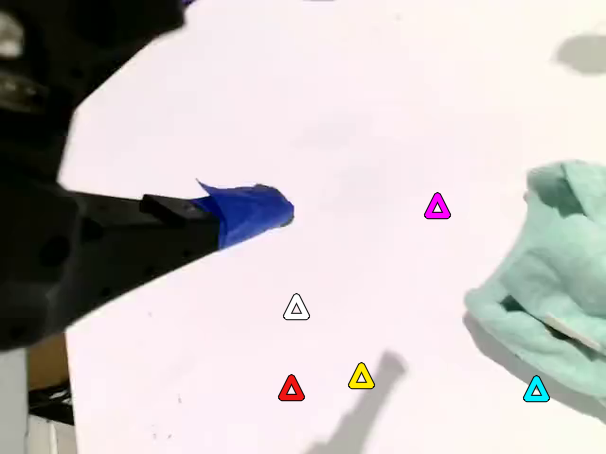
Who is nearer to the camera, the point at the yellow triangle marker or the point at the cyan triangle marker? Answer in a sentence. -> Between the point at the cyan triangle marker and the point at the yellow triangle marker, the nearer to the camera turns out to be the point at the cyan triangle marker.
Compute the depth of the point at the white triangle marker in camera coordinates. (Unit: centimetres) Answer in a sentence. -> The scene depth at the point at the white triangle marker is 24.2 centimeters.
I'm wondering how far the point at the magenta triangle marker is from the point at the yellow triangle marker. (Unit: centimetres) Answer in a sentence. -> The distance of the point at the yellow triangle marker from the point at the magenta triangle marker is about 10.5 centimeters.
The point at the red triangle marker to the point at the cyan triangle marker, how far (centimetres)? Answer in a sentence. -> In the real scene, the point at the red triangle marker and the point at the cyan triangle marker are separated by 11.9 centimeters, point to point.
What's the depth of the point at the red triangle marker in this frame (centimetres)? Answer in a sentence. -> Measured from the camera, the point at the red triangle marker is 22.2 centimeters away.
